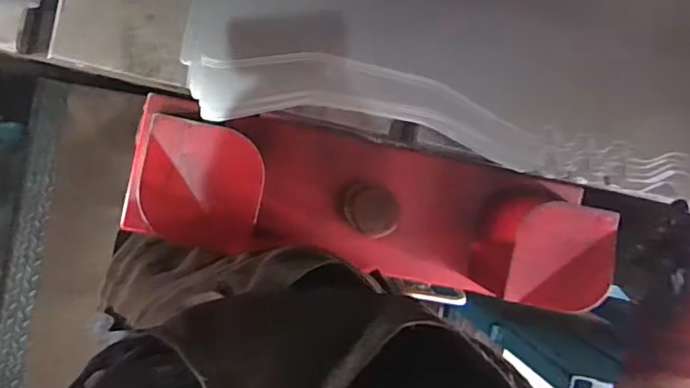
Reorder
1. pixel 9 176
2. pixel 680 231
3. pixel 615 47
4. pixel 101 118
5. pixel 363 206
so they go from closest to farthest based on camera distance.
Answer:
pixel 680 231 → pixel 363 206 → pixel 615 47 → pixel 101 118 → pixel 9 176

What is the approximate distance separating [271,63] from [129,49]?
6.21 inches

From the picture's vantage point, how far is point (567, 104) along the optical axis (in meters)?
0.90

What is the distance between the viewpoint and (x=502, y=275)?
2.050ft

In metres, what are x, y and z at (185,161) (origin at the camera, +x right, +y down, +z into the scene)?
(-0.155, -0.032, 0.501)

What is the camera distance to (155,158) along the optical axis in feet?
1.60

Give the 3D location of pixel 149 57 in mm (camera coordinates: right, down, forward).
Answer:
(-204, -141, 527)

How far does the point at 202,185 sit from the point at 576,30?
0.63m

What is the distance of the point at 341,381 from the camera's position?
0.25 m

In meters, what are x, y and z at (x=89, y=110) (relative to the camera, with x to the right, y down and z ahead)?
(-0.562, -0.183, 1.108)

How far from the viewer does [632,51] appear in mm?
793

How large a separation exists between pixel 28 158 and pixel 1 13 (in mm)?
1059

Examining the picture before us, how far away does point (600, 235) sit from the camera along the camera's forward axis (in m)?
0.65

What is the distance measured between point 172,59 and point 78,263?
825 millimetres

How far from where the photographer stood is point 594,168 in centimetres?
61.2

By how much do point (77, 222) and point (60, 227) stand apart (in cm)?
6.5

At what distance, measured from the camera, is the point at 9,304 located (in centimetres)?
135.6

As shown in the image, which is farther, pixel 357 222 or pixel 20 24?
pixel 357 222

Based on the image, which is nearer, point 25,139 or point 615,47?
point 615,47

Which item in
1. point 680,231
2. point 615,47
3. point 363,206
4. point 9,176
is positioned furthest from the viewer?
point 9,176

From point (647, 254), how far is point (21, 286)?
55.96 inches

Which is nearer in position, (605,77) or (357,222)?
(357,222)

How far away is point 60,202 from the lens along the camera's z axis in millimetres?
1180
